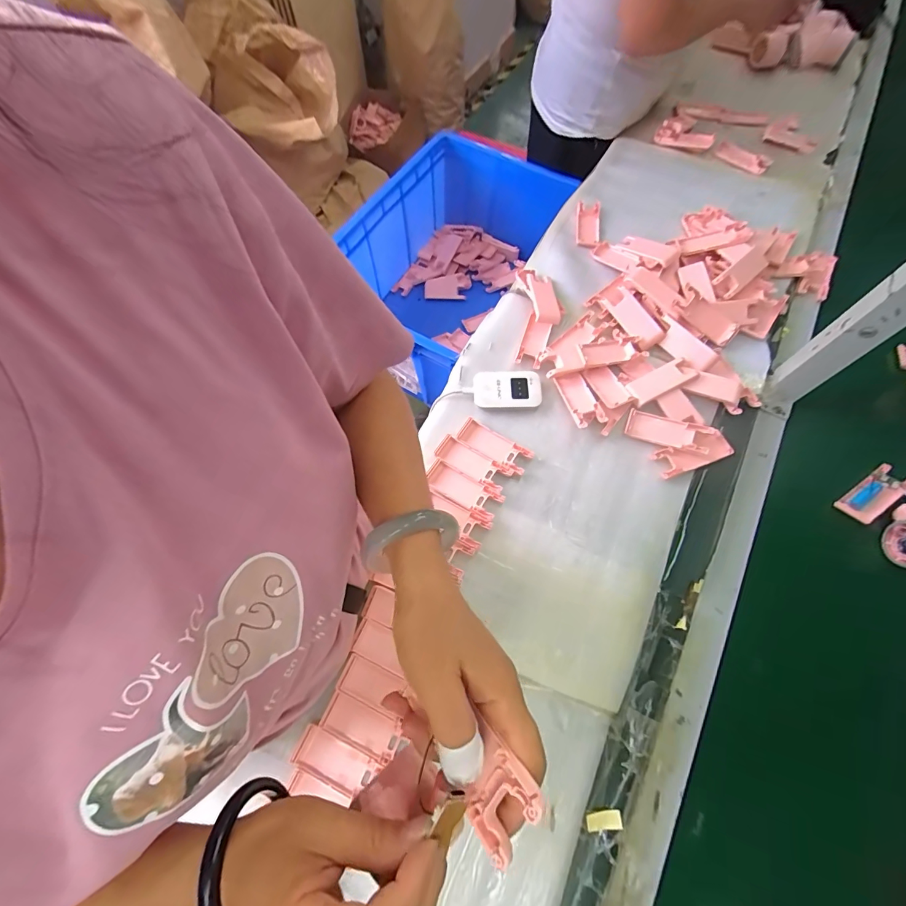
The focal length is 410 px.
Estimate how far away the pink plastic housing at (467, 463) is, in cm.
55.3
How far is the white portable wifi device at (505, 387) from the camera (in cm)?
59.4
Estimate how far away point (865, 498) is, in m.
0.525
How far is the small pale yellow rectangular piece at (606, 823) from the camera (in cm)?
41.0
